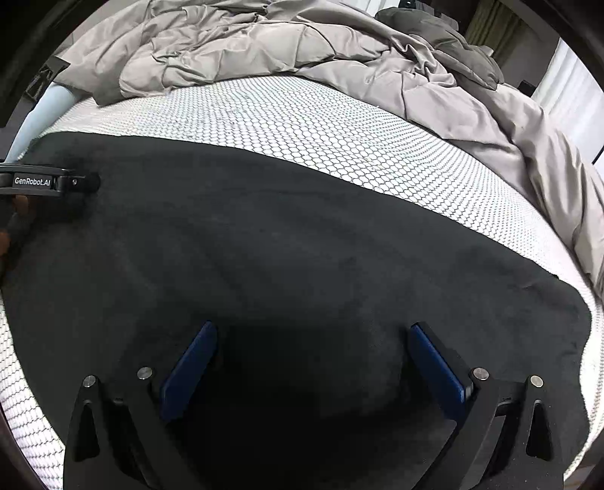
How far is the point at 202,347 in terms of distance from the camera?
87mm

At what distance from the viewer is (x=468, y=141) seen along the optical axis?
35.0 cm

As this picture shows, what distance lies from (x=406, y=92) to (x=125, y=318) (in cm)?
53.3

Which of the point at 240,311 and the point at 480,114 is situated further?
the point at 480,114

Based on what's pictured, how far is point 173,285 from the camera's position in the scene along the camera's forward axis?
11.4cm

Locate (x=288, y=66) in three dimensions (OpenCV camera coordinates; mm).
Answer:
(-47, -422, 377)

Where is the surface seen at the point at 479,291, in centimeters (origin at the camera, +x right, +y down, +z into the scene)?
(13.5, 2.8, 14.5)

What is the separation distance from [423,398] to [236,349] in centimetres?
10.3

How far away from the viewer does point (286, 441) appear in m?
0.08

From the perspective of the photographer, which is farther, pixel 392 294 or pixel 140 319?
pixel 392 294

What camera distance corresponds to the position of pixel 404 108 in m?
0.35

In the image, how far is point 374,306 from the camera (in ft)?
0.41

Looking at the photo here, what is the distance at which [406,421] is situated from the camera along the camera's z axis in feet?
0.29

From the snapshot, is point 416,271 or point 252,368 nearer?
point 252,368

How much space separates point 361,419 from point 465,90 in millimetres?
628

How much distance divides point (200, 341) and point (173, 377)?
26mm

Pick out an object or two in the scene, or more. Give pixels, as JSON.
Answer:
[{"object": "dark pants", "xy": [283, 245]}, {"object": "bed", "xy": [302, 124]}]

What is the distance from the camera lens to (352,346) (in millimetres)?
111
